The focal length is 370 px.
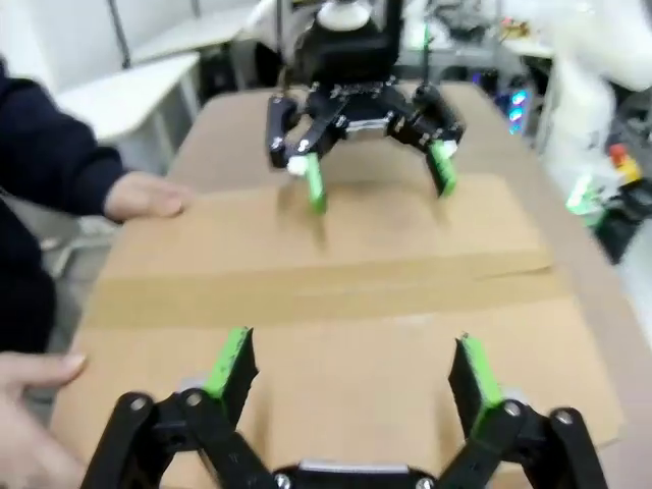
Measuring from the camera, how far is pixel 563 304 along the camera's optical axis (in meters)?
0.204

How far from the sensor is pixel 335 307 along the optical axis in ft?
0.738

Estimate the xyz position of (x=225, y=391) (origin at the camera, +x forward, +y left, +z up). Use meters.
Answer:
(0.108, 0.032, -0.045)

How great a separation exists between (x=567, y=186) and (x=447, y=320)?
0.550m

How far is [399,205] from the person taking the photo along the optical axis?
29.1 centimetres

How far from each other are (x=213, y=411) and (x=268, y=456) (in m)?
0.094

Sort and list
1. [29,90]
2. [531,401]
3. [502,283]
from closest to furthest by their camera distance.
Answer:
[531,401]
[502,283]
[29,90]

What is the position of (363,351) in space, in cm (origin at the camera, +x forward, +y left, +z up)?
(20.2, -2.1, -5.7)

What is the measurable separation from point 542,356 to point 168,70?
1222mm

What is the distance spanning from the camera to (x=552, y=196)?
17.47 inches

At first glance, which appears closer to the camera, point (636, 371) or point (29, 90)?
point (636, 371)

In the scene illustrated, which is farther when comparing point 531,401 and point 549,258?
point 549,258

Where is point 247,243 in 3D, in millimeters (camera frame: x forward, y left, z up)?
(270, 59, 4)

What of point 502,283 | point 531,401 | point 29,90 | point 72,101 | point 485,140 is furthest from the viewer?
point 72,101

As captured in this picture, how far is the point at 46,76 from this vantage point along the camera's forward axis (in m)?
1.145

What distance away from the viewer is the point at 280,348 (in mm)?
206

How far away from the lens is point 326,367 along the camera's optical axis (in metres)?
0.196

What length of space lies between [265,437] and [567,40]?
69.0 cm

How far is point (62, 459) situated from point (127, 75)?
1321 millimetres

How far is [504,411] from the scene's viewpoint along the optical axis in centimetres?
9.0

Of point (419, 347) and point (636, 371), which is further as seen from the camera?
point (636, 371)

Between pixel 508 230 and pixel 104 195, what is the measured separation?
0.358m

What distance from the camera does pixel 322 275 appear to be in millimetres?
244
